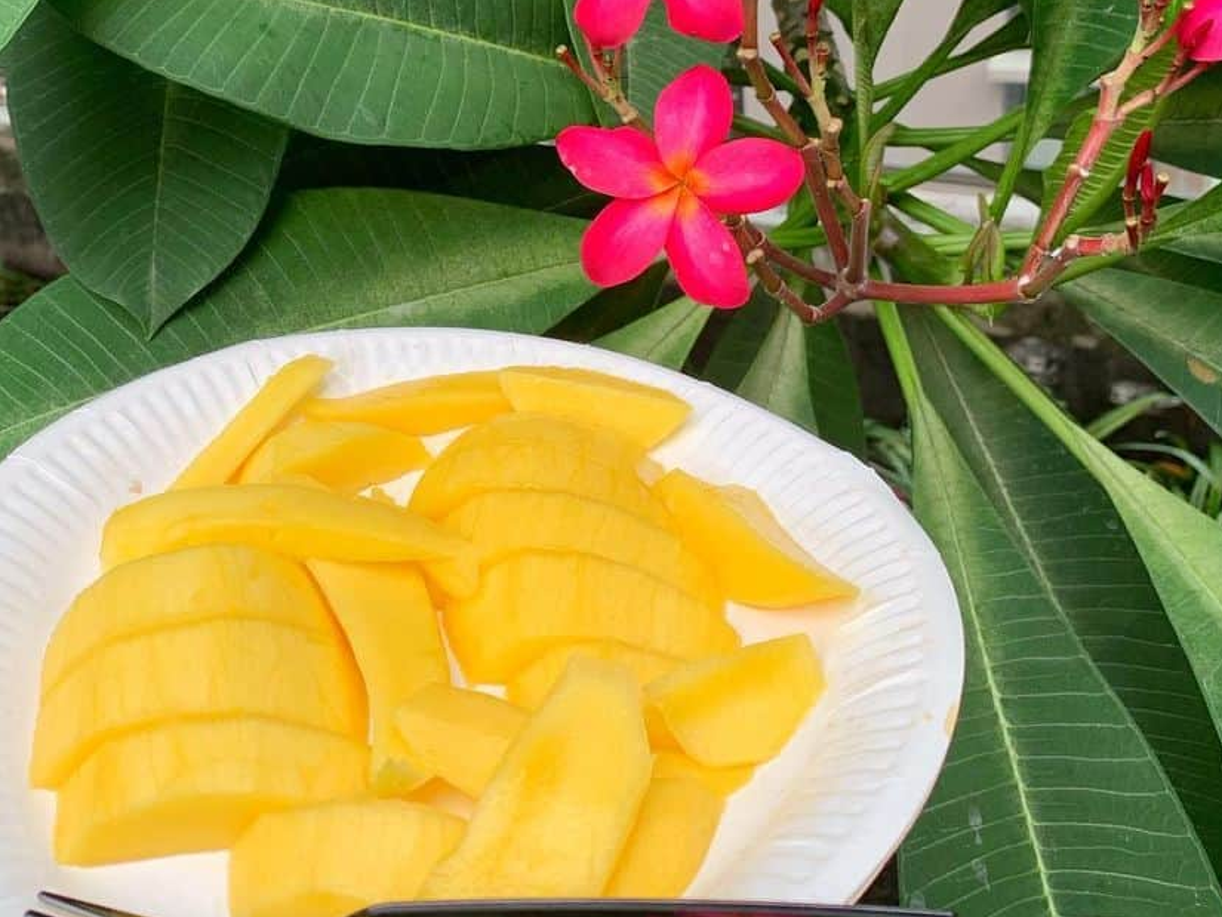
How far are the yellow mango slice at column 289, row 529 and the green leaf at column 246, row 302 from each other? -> Measured point to point, the yellow mango slice at column 289, row 529 and the green leaf at column 246, row 302 are 12.9cm apart.
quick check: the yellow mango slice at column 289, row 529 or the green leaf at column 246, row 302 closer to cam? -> Checking the yellow mango slice at column 289, row 529 against the green leaf at column 246, row 302, the one with less depth is the yellow mango slice.
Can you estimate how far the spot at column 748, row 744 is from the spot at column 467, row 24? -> The 3D distance between the spot at column 467, row 24 and the spot at column 748, row 744 comes to 22.6cm.
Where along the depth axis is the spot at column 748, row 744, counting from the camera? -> Relative to the camera, the spot at column 748, row 744 sits at a depth of 45.8cm.
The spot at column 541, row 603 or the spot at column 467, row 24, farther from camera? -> Seen from the camera, of the spot at column 541, row 603 and the spot at column 467, row 24 the further one is the spot at column 467, row 24.
